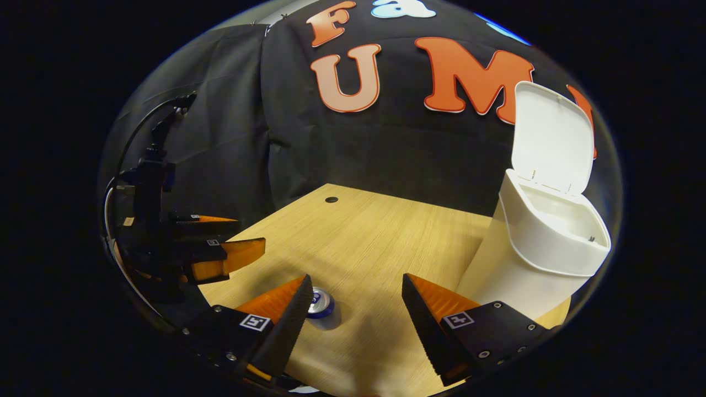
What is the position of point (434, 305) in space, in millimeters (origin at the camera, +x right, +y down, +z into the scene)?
(52, 75, 88)

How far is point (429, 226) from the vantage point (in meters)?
0.518

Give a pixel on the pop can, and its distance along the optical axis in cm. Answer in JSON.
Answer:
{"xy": [320, 303], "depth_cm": 21.5}

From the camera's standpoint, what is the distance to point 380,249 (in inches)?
17.83

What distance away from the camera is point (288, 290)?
115 mm

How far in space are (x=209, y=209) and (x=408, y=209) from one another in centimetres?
90.2

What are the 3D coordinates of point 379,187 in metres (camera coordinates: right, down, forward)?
(0.102, -0.073, 0.722)

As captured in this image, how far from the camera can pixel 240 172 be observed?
678 mm

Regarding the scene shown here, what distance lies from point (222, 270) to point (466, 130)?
0.639m

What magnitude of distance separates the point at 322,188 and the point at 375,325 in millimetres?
699

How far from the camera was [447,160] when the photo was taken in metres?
0.481

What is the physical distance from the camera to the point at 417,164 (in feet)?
1.823

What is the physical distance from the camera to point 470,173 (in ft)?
1.494

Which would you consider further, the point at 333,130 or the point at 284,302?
the point at 333,130

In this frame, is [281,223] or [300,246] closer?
[300,246]

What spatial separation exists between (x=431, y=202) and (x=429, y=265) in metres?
0.310

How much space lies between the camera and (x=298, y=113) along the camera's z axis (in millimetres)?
661

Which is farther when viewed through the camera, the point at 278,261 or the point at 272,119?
the point at 272,119
